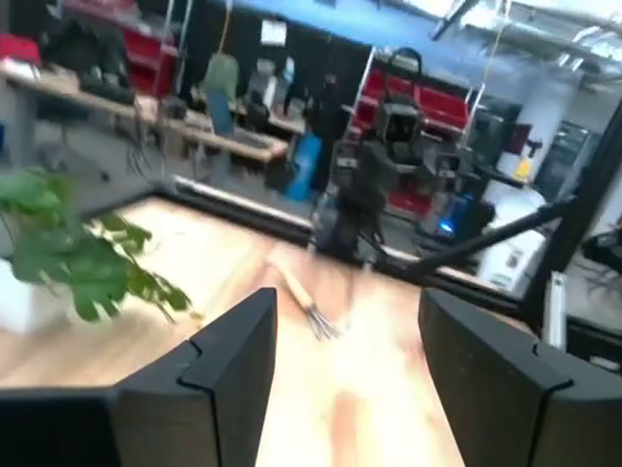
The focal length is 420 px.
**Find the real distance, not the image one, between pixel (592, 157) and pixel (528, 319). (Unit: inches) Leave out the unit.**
12.1

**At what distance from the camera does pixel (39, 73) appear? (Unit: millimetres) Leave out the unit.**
2192

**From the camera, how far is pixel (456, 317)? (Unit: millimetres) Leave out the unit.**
85

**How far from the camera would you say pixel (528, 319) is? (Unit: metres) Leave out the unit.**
0.771

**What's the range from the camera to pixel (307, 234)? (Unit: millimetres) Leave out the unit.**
811

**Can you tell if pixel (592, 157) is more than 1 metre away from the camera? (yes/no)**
No.

